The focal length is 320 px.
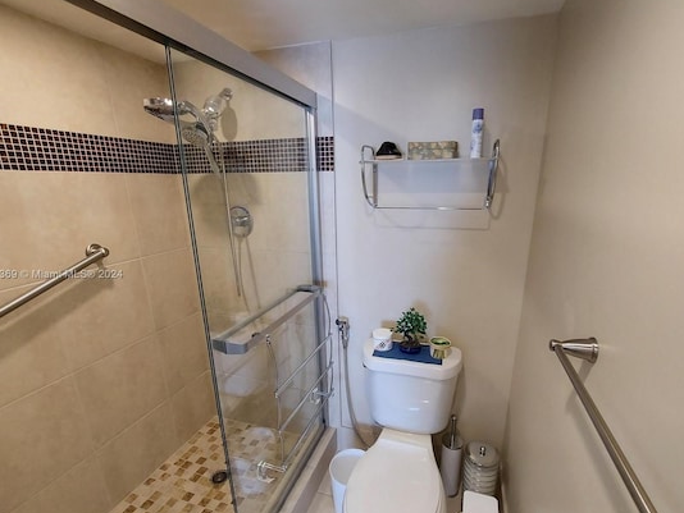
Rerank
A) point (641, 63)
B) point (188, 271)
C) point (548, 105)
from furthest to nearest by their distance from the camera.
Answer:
point (188, 271)
point (548, 105)
point (641, 63)

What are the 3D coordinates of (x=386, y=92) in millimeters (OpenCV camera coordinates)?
(208, -729, 1481)

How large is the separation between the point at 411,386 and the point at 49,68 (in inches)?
77.0

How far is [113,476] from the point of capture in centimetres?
163

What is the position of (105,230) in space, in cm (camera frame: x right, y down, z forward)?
(-108, -11, 160)

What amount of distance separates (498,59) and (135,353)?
2171 mm

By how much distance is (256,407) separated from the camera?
1.42 meters

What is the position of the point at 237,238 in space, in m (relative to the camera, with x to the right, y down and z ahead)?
(-0.41, -0.06, 1.34)

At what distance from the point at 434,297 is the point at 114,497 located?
187 cm

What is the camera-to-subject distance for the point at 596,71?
0.82 m

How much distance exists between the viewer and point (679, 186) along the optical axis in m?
0.46

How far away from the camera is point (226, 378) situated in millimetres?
1203

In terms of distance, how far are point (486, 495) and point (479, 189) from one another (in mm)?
1351

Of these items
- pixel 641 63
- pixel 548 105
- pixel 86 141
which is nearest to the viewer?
pixel 641 63

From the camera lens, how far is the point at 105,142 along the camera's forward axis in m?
1.59

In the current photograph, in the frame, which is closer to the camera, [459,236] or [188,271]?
[459,236]

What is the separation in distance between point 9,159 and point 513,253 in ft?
6.49

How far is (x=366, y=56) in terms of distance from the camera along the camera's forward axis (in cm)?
149

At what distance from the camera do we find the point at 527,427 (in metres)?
1.15

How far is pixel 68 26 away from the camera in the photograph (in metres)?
1.42

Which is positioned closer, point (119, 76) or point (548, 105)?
point (548, 105)

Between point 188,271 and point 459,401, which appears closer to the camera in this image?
point 459,401

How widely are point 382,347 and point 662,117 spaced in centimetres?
124
